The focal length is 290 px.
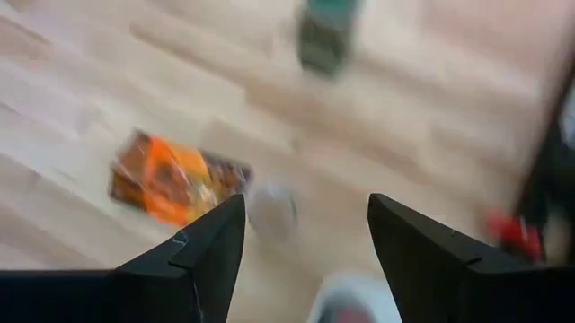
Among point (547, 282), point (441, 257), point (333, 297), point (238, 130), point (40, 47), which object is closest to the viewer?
point (547, 282)

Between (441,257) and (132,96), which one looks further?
(132,96)

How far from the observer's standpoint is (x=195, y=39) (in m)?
0.320

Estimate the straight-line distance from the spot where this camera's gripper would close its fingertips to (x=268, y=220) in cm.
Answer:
18.3

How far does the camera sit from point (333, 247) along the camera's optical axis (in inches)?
10.94

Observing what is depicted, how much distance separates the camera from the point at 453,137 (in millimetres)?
288

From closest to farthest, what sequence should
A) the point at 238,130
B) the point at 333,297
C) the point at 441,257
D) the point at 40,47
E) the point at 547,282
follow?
the point at 547,282 < the point at 441,257 < the point at 333,297 < the point at 238,130 < the point at 40,47

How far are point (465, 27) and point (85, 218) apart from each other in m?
0.444

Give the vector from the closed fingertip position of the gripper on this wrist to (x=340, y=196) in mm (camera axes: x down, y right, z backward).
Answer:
(18, 41, -176)

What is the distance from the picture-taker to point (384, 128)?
0.293 m

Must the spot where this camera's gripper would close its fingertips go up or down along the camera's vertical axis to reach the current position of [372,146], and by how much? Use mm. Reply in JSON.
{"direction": "up", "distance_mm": 32}

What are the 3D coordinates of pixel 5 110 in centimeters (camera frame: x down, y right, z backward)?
(-5.4, -31.1, -31.9)

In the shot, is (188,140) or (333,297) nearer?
(333,297)

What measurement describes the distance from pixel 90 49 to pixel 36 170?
5.70 inches

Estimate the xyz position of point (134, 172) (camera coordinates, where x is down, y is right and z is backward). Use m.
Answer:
(0.012, -0.149, -0.282)

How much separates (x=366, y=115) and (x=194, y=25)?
0.213 metres

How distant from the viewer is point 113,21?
1.080 ft

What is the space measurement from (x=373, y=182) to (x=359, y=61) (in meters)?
0.128

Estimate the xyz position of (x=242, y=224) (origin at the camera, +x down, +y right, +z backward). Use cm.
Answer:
(2.2, -1.5, -9.8)

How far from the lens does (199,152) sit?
29.1cm

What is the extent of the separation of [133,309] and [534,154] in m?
0.357

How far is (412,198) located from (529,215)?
0.105 m

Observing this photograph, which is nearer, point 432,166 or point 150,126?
point 432,166

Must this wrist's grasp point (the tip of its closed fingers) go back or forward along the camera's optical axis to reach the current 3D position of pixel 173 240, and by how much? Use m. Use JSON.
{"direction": "back", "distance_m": 0.039}

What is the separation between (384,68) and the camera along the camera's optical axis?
303mm

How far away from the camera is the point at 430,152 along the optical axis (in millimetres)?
287

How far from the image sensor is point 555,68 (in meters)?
0.293
